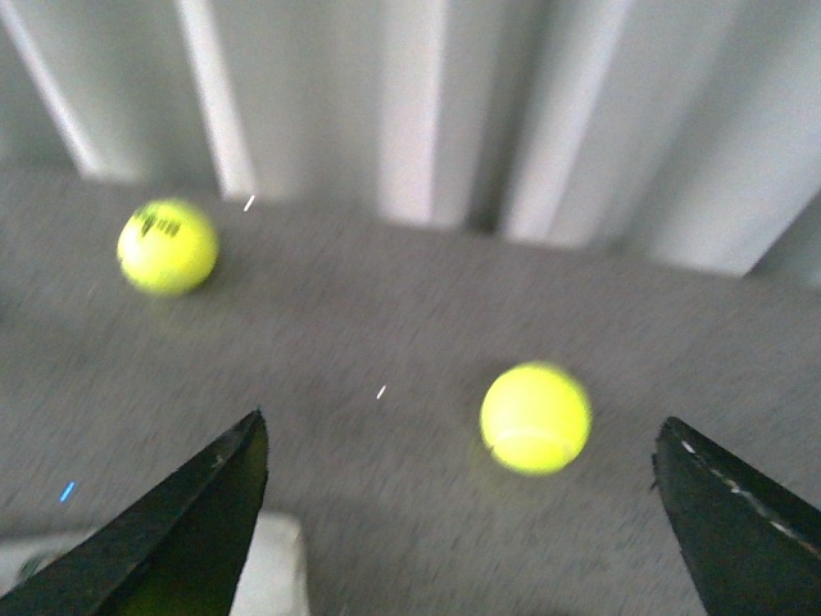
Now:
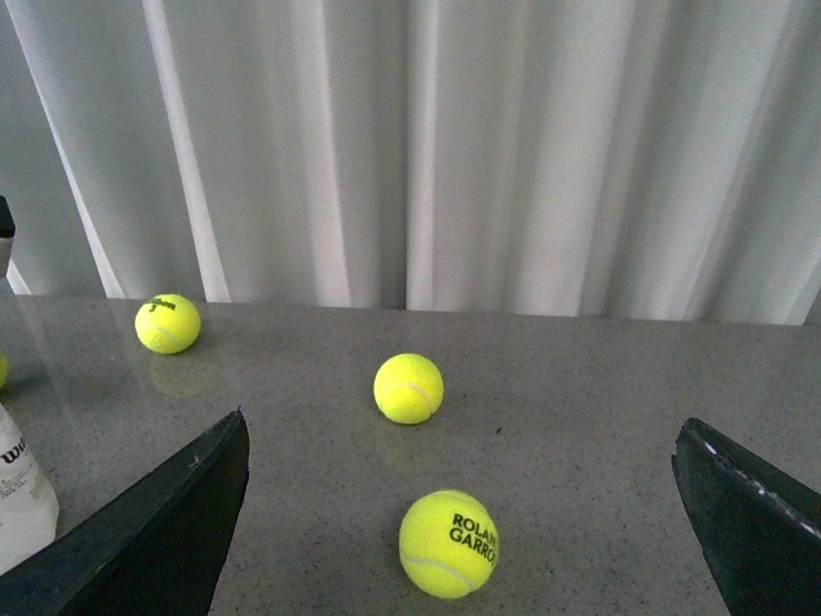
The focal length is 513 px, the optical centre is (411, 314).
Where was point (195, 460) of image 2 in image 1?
on the gripper
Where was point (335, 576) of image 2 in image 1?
out of view
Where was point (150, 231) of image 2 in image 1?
[137, 82]
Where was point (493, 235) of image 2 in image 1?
[660, 145]
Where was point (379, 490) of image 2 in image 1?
[488, 592]
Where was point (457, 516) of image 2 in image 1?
out of view
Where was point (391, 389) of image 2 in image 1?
[518, 435]
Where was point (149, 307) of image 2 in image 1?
[140, 226]
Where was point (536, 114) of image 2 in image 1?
out of view
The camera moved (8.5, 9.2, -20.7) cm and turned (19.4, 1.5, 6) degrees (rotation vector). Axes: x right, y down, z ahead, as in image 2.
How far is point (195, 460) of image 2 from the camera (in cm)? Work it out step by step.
Same point in image 1: it moves with the camera, so can't triangulate
Depth ≈ 8.1 cm
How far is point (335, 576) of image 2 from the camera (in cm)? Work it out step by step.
Same point in image 1: out of view, so can't triangulate
Depth ≈ 36.1 cm
